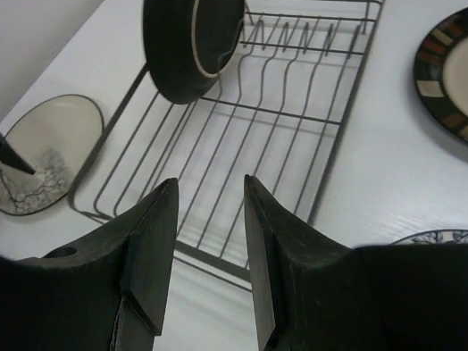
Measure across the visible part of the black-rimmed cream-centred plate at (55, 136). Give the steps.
Physical size ≈ 21.3 cm
Opposite edges: (8, 213), (76, 95)
Size in pixels = √((76 − 8)² + (213 − 95)²) = 136 px
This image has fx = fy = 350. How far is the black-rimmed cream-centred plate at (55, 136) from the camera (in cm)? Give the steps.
Depth = focal length × physical size ÷ size in pixels = 350 × 21.3 ÷ 136 = 54.8 cm
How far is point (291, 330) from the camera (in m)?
0.059
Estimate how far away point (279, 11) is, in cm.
57.0
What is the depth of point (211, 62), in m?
0.428
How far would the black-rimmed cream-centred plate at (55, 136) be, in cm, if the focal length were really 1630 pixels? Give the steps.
Depth = focal length × physical size ÷ size in pixels = 1630 × 21.3 ÷ 136 = 255.3 cm
